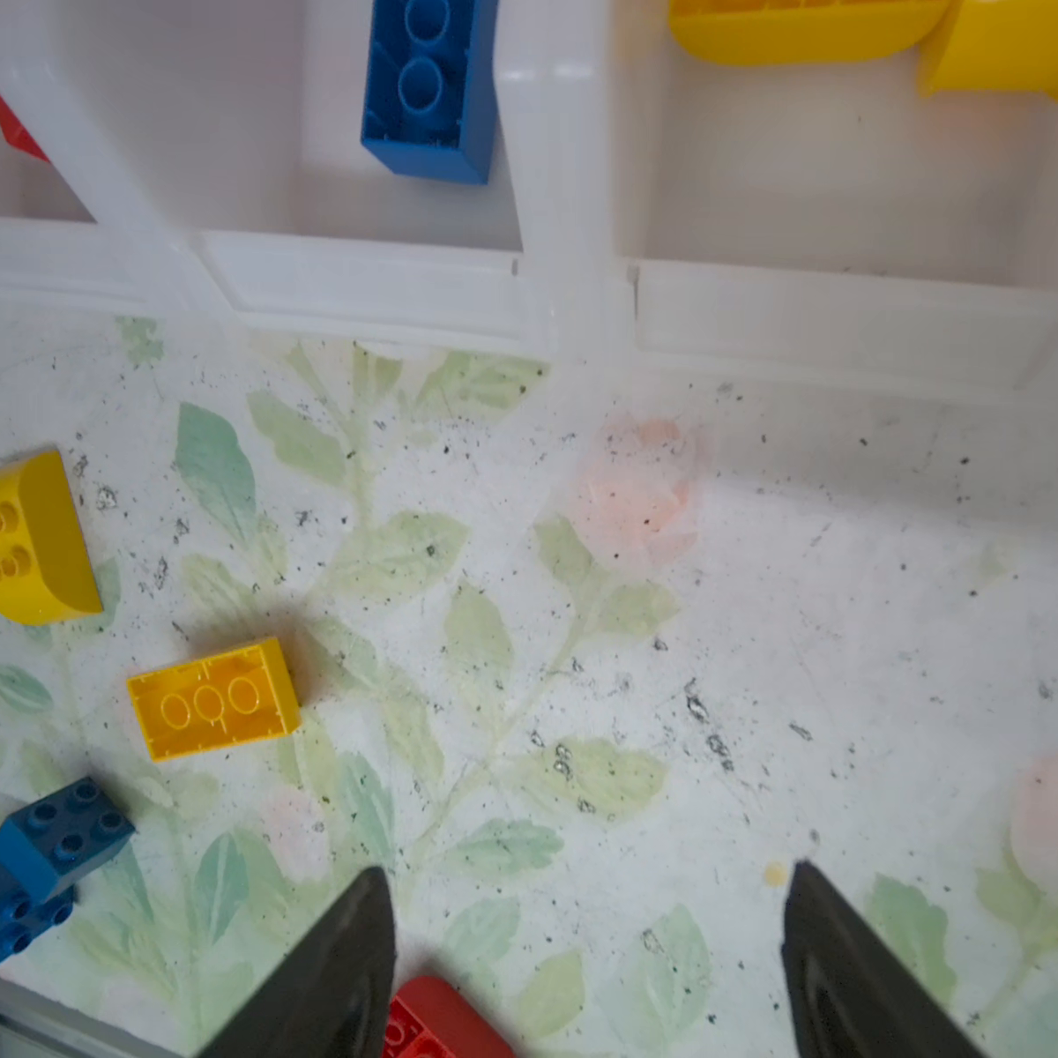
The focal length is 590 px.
If the oblong yellow brick at (213, 698) shifted slightly left in the frame, would the horizontal distance between the oblong yellow brick at (213, 698) and the curved yellow brick at (28, 540) shrink?
(a) yes (b) no
Answer: (a) yes
If the photo were mistakenly rotated 180 degrees and then flipped top-to-bottom, which side of centre would the curved yellow brick at (28, 540) be on, right or left?
(a) left (b) right
Answer: (b) right
